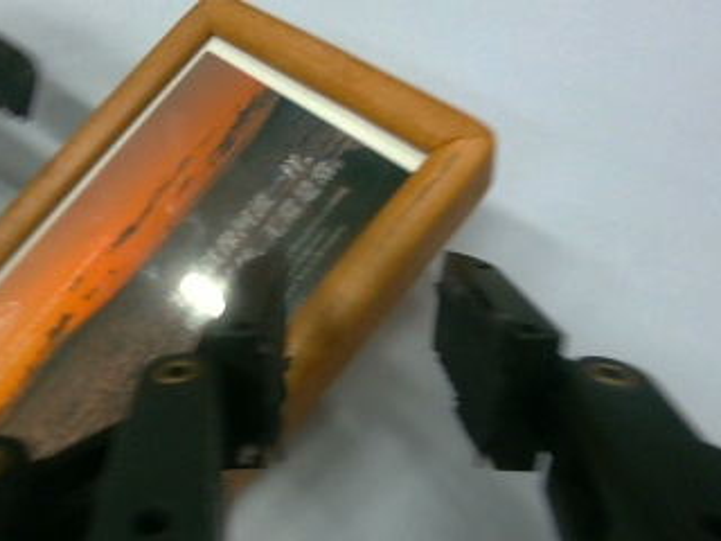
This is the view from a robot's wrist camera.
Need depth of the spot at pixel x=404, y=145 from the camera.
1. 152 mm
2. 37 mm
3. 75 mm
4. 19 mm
1
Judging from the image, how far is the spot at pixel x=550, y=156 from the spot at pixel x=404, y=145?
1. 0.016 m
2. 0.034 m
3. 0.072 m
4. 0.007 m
3
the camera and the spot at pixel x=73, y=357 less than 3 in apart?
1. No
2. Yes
1
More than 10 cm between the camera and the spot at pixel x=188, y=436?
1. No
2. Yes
1
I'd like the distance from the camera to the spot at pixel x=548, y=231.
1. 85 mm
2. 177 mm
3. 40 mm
2
